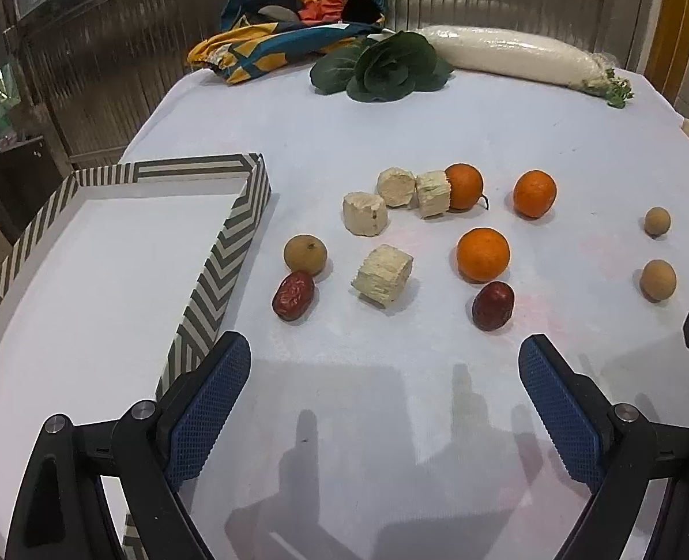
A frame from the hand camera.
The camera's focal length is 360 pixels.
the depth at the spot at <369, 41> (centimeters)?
Approximately 37.7 cm.
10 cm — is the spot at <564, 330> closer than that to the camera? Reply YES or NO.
NO
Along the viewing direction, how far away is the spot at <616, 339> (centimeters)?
Somewhere near 16.3 cm.
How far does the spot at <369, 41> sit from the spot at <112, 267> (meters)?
roughly 0.388 m
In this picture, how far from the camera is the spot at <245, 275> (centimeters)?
Depth: 21.9 cm.
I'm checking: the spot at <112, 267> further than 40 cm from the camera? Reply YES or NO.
NO
